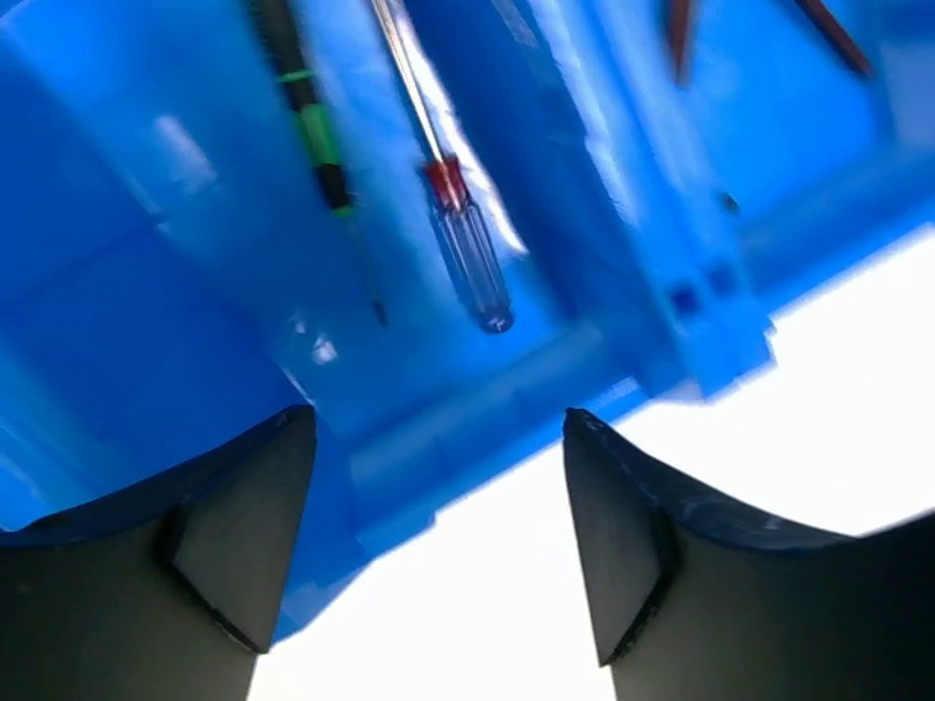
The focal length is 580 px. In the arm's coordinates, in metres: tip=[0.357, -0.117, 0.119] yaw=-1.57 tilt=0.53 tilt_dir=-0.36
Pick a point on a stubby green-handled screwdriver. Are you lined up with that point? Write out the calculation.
Stubby green-handled screwdriver: at (323, 149)
Going straight down, the gripper lands at: (396, 303)
Gap right in the picture ~ -0.025 m
Gap up in the picture ~ 0.062 m
Picture right, in the arm's axes = (cos(yaw), sin(yaw)) = (cos(-1.57), sin(-1.57)) = (0.001, -1.000)
Picture up, in the arm's axes = (-sin(yaw), cos(yaw)) = (1.000, 0.001)
Move = gap right * picture right + gap up * picture up = -0.025 * (0.001, -1.000) + 0.062 * (1.000, 0.001) = (0.062, 0.025) m
New position = tip + move = (0.357, -0.117) + (0.062, 0.025) = (0.419, -0.092) m
Length of the move = sqrt(0.062**2 + 0.025**2) = 0.067 m
Lined up (within 0.02 m)? 0.067 >= 0.02, so no
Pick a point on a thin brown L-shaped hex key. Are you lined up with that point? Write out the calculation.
Thin brown L-shaped hex key: at (680, 57)
Going straight down, the gripper lands at: (396, 303)
Gap right in the picture ~ 0.110 m
Gap up in the picture ~ 0.094 m
Picture right, in the arm's axes = (cos(yaw), sin(yaw)) = (cos(-1.57), sin(-1.57)) = (0.001, -1.000)
Picture up, in the arm's axes = (-sin(yaw), cos(yaw)) = (1.000, 0.001)
Move = gap right * picture right + gap up * picture up = 0.110 * (0.001, -1.000) + 0.094 * (1.000, 0.001) = (0.094, -0.110) m
New position = tip + move = (0.357, -0.117) + (0.094, -0.110) = (0.451, -0.227) m
Length of the move = sqrt(0.094**2 + (-0.110)**2) = 0.145 m
Lined up (within 0.02 m)? 0.145 >= 0.02, so no
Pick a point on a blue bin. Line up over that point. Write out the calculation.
Blue bin: at (183, 298)
Going straight down, the gripper lands at: (396, 303)
Gap right in the picture ~ -0.079 m
Gap up in the picture ~ 0.012 m
Picture right, in the arm's axes = (cos(yaw), sin(yaw)) = (cos(-1.57), sin(-1.57)) = (0.001, -1.000)
Picture up, in the arm's axes = (-sin(yaw), cos(yaw)) = (1.000, 0.001)
Move = gap right * picture right + gap up * picture up = -0.079 * (0.001, -1.000) + 0.012 * (1.000, 0.001) = (0.012, 0.079) m
New position = tip + move = (0.357, -0.117) + (0.012, 0.079) = (0.369, -0.038) m
Length of the move = sqrt(0.012**2 + 0.079**2) = 0.080 m
Lined up before the move (within 0.02 m)? 0.080 >= 0.02, so no
